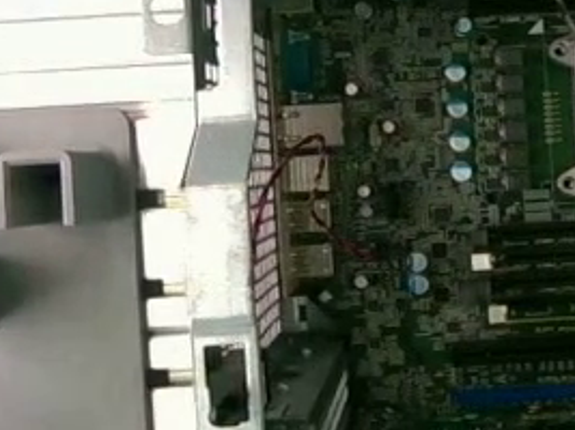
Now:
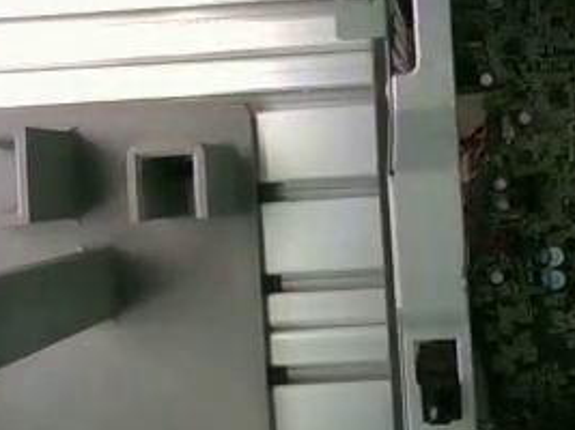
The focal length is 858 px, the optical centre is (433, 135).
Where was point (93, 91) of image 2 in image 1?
out of view
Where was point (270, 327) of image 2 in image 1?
[148, 331]
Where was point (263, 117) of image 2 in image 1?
[141, 125]
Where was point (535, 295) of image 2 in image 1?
[401, 300]
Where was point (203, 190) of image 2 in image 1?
[70, 196]
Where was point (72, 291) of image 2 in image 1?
out of view
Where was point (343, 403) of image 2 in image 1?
hidden
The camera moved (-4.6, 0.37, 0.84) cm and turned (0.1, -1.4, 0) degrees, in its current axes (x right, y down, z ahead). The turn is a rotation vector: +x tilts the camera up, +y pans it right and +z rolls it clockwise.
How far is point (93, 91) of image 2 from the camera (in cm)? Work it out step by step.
In image 1: out of view, so can't triangulate
Depth ≈ 37.4 cm
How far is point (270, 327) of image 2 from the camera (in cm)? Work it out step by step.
In image 1: (148, 331)
Lens distortion: small
Without the rotation = (148, 331) rotated by (-0.1, 1.4, 0) degrees = (171, 331)
Parallax in x = 171 − 270 = -99 px
Pixels from centre = 171 − 433 = -262 px
Depth = (focal length × move right − pixels from centre × move ahead) / parallax = (858 × (-4.6) − (-262) × 0.84) / (-99) = (-3946.8 − (-220.08)) / (-99) = -3726.72 / (-99) = 37.6 cm
